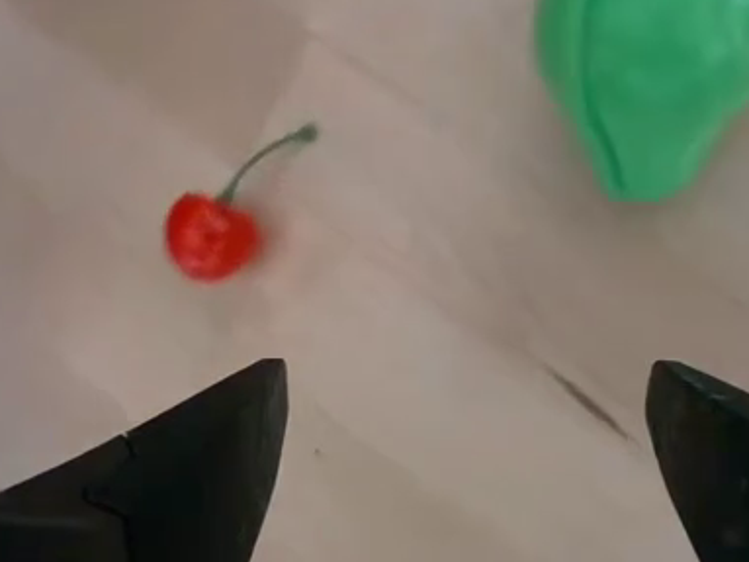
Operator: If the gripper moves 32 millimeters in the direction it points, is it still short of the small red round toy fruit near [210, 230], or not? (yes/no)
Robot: yes
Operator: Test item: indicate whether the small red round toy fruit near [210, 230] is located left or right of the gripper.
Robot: The small red round toy fruit near [210, 230] is positioned to the gripper's left.
